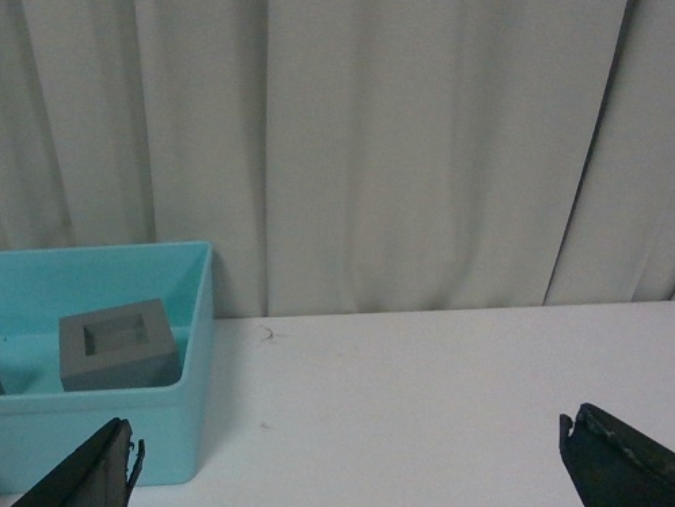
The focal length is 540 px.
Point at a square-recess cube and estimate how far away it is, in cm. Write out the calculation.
Pixel: (115, 346)
Opposite edges: (60, 350), (174, 341)
Size in the image = sqrt((174 - 60)^2 + (350 - 341)^2) = 114 px
True size: about 9.0 cm
Distance from the camera = focal length * true size / size in the image = 540 * 9.0 / 114 = 42.6 cm
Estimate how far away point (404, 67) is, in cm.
47.7
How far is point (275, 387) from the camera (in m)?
0.512
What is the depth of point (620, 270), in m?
0.594
